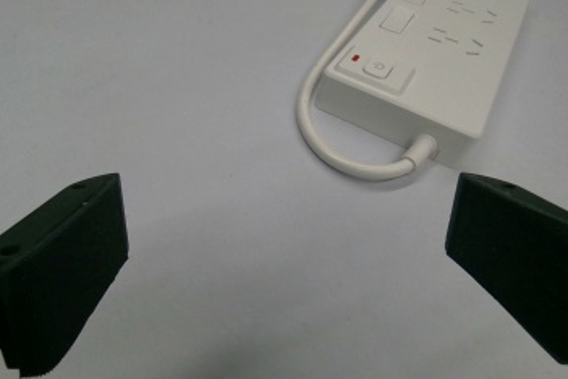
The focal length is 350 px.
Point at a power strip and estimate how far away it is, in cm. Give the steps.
Position in the image: (413, 76)
Endpoints: (358, 31), (499, 81)
Size in pixels = sqrt((499 - 358)^2 + (81 - 31)^2) = 150 px
Physical size ≈ 8.5 cm
Depth = focal length * physical size / size in pixels = 350 * 8.5 / 150 = 19.8 cm
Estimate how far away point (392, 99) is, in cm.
18.4
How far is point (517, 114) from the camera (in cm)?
21.6
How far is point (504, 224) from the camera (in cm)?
8.0
